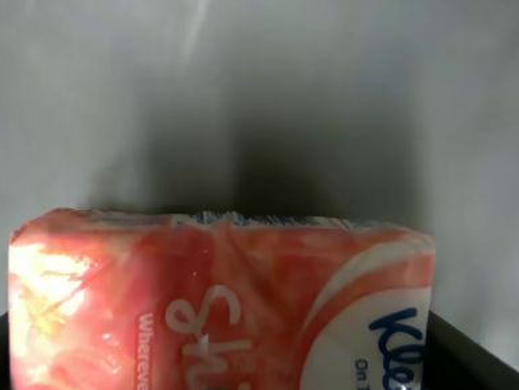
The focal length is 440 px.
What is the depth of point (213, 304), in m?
0.07
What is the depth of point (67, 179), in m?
0.10
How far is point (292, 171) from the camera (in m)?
0.10
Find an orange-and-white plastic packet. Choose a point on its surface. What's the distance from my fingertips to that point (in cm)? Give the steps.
Where the fingertips would meet: pixel (216, 311), depth ≈ 9.5 cm
Orange-and-white plastic packet: pixel (207, 304), depth ≈ 6.6 cm
Forward = object depth − fingertip depth = 6.6 − 9.5 = -2.9 cm
Right of the fingertips ≈ -0.1 cm
Down from the fingertips ≈ -1.1 cm
Total distance = √(forward² + right² + down²) = √((-2.9)² + (-0.1)² + (-1.1)²) = 3.1 cm
